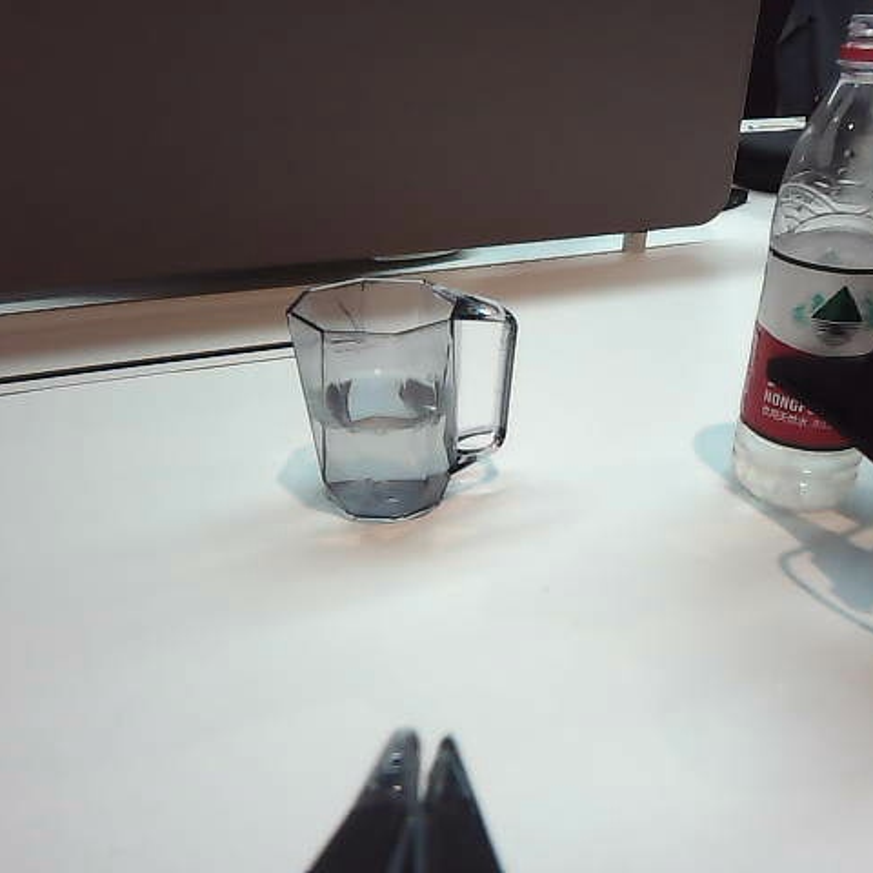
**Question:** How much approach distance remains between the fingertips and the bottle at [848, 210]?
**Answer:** 30.4 centimeters.

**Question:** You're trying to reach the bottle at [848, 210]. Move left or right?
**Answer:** Right.

